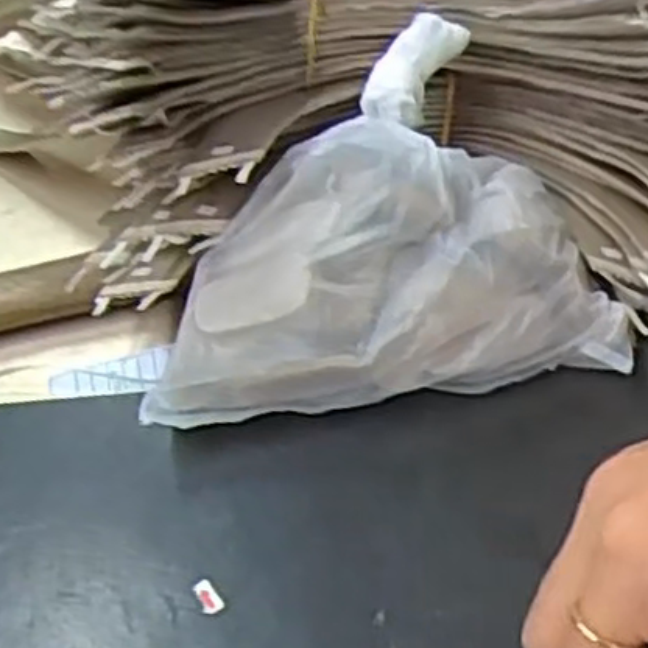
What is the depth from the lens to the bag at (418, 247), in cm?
37.1
